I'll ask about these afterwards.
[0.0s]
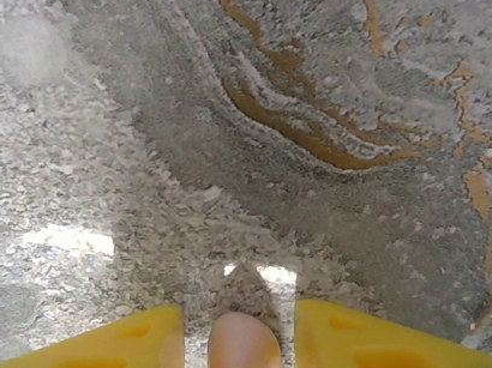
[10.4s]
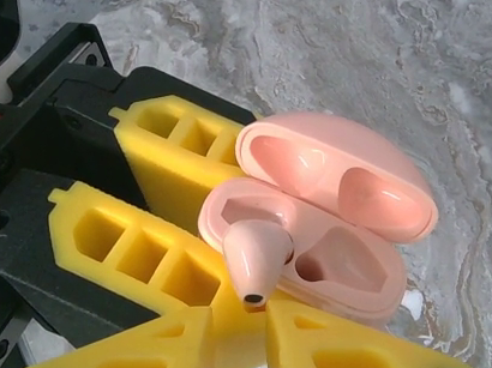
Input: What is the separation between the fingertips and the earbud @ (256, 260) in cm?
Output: The separation between the fingertips and the earbud @ (256, 260) measures 1.6 centimeters.
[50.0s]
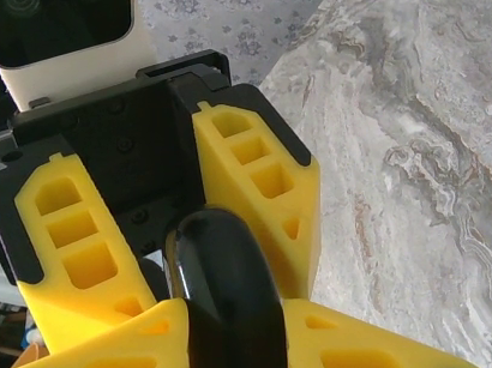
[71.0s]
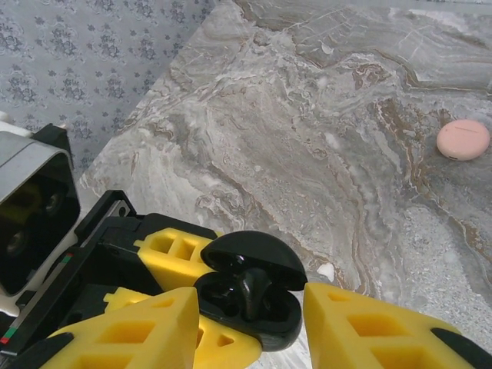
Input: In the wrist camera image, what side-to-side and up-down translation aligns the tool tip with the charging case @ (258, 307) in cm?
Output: The sideways and vertical offset from the gripper's axis to the charging case @ (258, 307) is 0.3 centimeters to the right and 2.4 centimeters down.
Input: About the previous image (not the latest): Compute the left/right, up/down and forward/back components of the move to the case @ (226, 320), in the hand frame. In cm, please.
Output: Using the gripper's own axes, the move from the fingertips to the case @ (226, 320) is 0.2 centimeters to the left, 0.8 centimeters up and 0.6 centimeters back.
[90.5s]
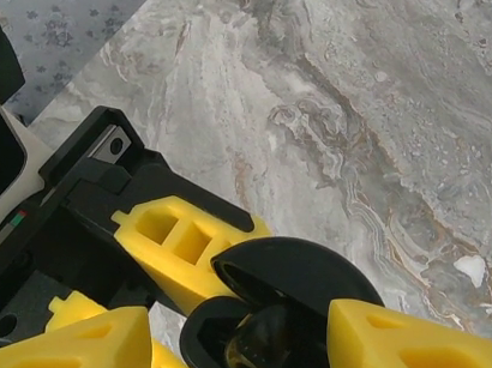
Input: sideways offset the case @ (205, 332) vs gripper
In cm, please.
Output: Seen from the wrist camera, the case @ (205, 332) is offset from the fingertips by 0.8 centimeters to the left.
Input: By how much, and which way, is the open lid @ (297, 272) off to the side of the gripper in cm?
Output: Measured sideways from the fingers, the position of the open lid @ (297, 272) is 1.3 centimeters to the right.
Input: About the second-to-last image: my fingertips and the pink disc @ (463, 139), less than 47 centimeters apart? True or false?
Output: True
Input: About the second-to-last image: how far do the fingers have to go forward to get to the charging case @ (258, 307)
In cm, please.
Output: Along where the gripper points, the separation between its tips and the charging case @ (258, 307) is 1.8 centimeters.
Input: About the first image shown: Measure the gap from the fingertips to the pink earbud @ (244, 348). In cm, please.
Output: The distance from the fingertips to the pink earbud @ (244, 348) is 0.6 centimeters.
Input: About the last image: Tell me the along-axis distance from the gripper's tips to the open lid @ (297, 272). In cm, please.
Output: The fingertips would come level with the open lid @ (297, 272) after a forward move of 1.1 centimeters.
